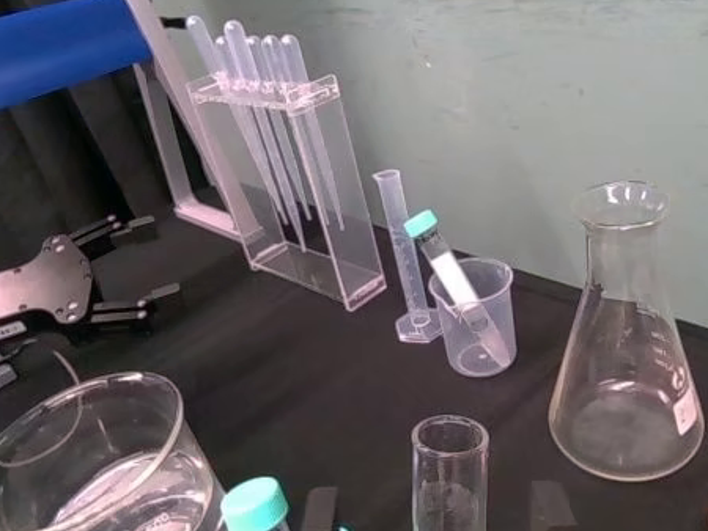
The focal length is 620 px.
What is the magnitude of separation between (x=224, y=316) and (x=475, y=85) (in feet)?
1.511

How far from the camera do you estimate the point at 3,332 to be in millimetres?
410

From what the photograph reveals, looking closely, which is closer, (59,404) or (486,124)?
(59,404)

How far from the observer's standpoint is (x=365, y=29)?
0.927 metres

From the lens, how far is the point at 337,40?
3.249ft

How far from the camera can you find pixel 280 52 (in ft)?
1.512

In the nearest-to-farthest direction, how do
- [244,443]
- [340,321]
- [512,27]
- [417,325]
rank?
[244,443]
[417,325]
[340,321]
[512,27]

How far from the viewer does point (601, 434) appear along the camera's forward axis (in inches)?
12.47

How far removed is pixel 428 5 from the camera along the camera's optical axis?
81.0 centimetres

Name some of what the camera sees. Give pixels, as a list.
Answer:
- test tube (449, 525)

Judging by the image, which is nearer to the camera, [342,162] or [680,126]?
[342,162]

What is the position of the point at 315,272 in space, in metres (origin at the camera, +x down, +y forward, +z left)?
(0.007, 0.590, 0.035)

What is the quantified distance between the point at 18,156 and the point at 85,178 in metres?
0.104

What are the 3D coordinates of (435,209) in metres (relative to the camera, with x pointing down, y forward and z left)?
(-0.089, 0.996, -0.131)

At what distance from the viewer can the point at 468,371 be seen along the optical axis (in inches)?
16.57

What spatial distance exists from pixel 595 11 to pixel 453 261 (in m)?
0.389

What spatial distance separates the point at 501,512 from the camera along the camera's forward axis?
12.77 inches

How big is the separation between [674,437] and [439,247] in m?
0.181
